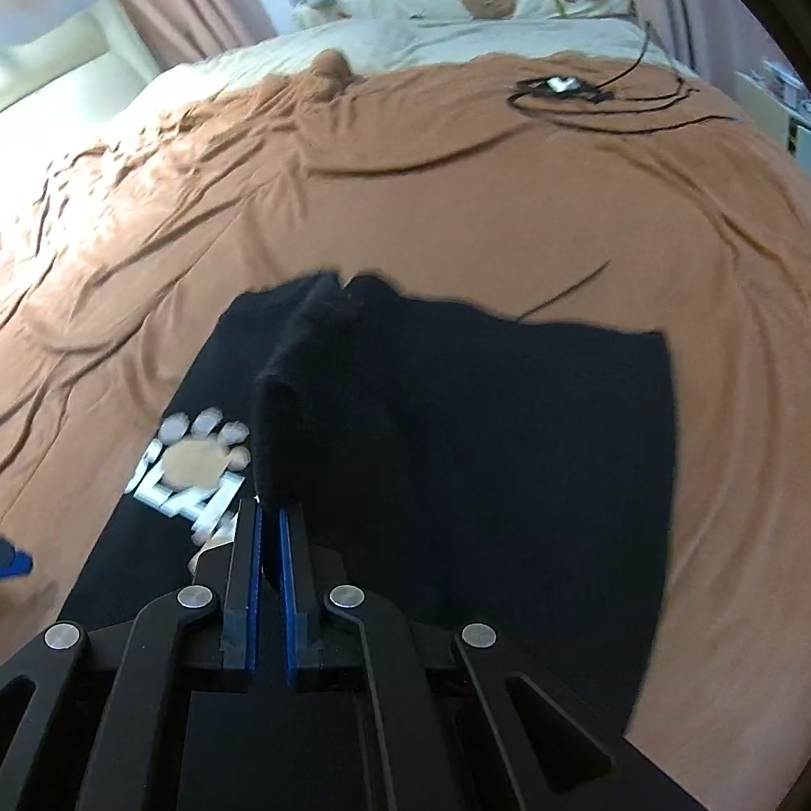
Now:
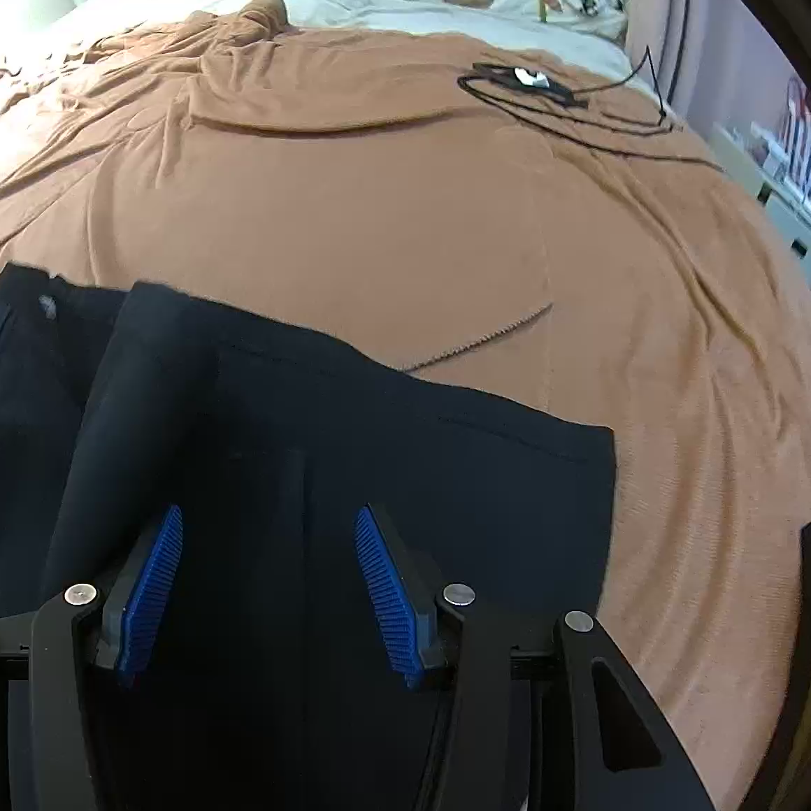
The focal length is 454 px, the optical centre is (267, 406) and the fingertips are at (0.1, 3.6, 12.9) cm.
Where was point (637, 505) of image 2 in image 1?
[693, 383]
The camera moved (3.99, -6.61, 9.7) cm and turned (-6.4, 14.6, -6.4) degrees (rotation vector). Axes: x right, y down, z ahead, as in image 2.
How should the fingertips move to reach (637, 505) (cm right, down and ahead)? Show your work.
Same point in image 1: (693, 383)
Lens distortion: too large to triangulate
Estimated depth ≈ 17.1 cm
Right of the camera ≈ 19.1 cm
Down from the camera ≈ 5.1 cm
From the fingertips = (right, down, depth) − fingertips = (19.1, 5.1, 17.1) − (0.1, 3.6, 12.9) = (19.0, 1.5, 4.2) cm
Between the fingers? no
